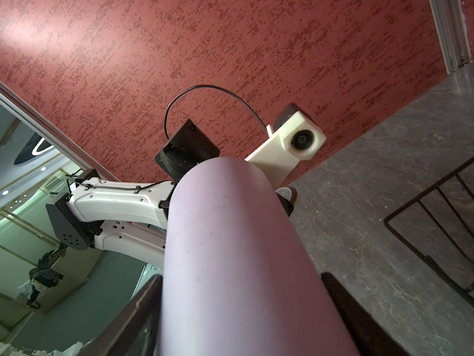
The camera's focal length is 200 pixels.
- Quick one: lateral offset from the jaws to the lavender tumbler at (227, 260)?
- 0.003 m left
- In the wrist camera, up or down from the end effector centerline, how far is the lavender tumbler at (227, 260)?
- 0.026 m up
